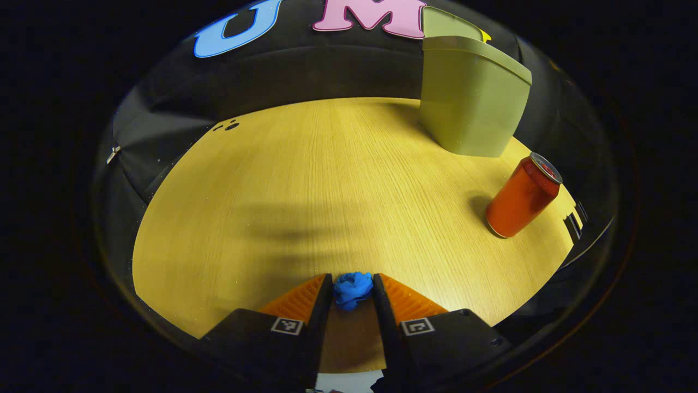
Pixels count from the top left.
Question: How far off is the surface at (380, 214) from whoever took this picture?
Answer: 0.191m.

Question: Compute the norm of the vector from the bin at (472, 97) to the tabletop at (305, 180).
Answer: 0.302m.

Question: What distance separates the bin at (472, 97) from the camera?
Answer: 0.176m.

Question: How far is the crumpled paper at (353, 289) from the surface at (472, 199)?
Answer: 0.206m.

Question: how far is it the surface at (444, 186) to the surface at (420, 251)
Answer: 0.119m.

